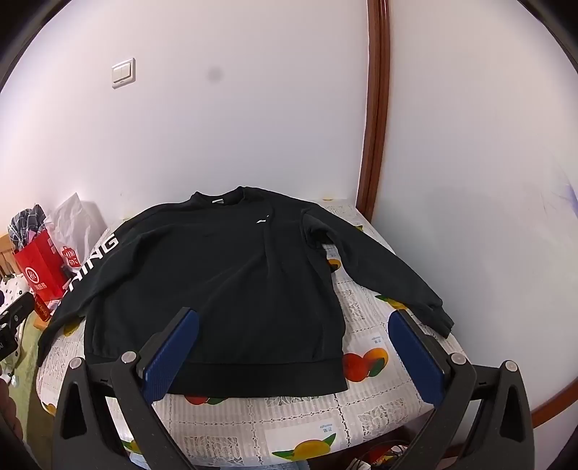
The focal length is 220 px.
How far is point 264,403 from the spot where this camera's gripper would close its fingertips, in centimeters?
21.9

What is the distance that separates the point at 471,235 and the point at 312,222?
0.371m

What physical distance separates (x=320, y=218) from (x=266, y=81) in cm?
45.1

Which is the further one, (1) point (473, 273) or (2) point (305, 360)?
(1) point (473, 273)

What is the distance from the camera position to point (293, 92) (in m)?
0.571

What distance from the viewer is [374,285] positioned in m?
0.430

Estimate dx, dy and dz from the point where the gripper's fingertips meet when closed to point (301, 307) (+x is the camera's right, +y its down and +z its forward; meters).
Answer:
(0.013, 0.070, 0.244)

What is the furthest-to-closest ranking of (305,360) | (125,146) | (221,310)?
(125,146), (221,310), (305,360)

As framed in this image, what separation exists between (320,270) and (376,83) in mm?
620

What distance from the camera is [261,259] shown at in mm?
482

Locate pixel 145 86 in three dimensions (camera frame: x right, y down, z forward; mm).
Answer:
(-462, -495, 447)

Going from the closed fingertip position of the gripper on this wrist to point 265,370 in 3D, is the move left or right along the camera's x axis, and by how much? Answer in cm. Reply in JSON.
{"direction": "left", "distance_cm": 4.0}

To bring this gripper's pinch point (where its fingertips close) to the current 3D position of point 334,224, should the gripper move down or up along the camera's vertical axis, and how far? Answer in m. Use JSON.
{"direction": "up", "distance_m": 0.092}

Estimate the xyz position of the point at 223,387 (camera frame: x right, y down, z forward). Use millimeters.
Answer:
(-97, 200, 258)

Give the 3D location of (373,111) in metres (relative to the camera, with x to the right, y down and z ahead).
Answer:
(0.262, -0.435, 0.600)

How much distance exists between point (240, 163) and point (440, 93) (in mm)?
621

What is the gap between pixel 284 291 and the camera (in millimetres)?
400

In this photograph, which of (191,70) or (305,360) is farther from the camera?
(191,70)

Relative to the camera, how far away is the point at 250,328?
0.336 m

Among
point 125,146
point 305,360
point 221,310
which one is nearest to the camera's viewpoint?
point 305,360

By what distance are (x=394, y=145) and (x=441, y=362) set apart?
68.7 cm

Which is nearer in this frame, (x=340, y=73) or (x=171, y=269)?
(x=171, y=269)

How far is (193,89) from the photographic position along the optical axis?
502 millimetres

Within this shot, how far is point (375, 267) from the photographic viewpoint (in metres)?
0.471

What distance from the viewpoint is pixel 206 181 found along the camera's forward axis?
677 millimetres

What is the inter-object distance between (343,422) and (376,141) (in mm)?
750

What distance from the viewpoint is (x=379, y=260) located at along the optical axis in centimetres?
49.3
